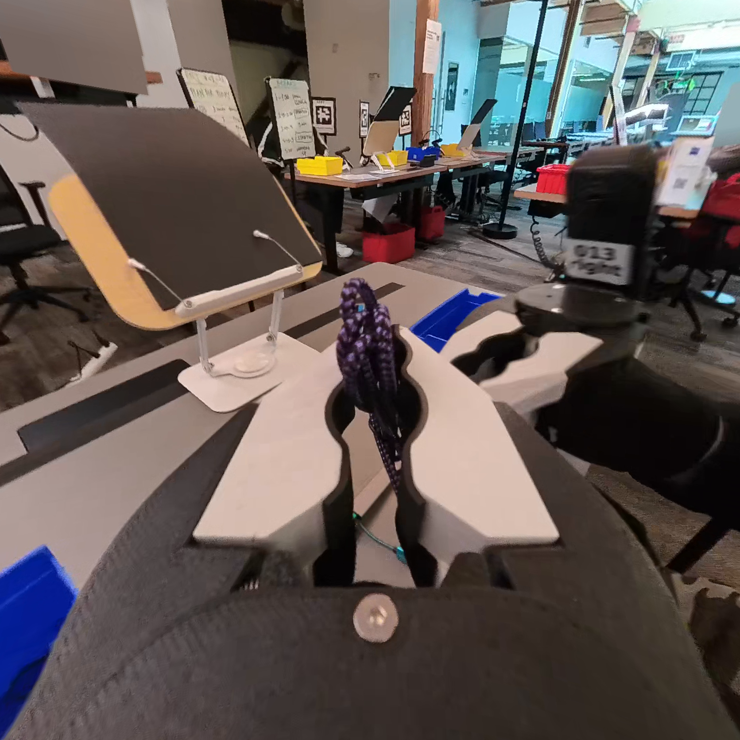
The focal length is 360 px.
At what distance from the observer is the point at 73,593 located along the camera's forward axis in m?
0.273

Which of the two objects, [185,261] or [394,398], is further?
[185,261]

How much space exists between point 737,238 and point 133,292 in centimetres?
266.1

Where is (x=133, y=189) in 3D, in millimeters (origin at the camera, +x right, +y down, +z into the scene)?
(-343, -262, 527)

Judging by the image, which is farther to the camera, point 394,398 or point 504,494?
point 394,398

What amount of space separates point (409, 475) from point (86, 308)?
10.397 ft

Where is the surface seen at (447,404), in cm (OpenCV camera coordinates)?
(2.0, 0.9, 9.3)

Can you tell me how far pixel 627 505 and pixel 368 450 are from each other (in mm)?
1168

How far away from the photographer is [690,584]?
0.398 metres

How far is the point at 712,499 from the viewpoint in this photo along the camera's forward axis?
0.843ft

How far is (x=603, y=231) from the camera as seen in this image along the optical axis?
20.8 cm

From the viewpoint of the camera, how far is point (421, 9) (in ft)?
12.210

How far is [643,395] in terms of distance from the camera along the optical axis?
0.241 meters

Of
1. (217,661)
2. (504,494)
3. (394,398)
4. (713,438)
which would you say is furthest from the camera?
(713,438)

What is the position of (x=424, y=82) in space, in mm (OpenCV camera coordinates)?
(624, -3250, 4021)

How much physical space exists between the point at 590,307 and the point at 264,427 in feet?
0.699

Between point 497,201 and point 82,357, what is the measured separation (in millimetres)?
4921

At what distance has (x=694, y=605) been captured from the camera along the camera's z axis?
0.375 metres

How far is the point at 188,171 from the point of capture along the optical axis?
587 millimetres

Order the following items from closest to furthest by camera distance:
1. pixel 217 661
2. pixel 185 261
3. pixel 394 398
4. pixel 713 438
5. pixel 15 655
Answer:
pixel 217 661
pixel 394 398
pixel 713 438
pixel 15 655
pixel 185 261

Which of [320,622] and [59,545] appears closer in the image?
[320,622]

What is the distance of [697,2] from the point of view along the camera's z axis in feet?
15.290

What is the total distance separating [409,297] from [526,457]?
87.8cm
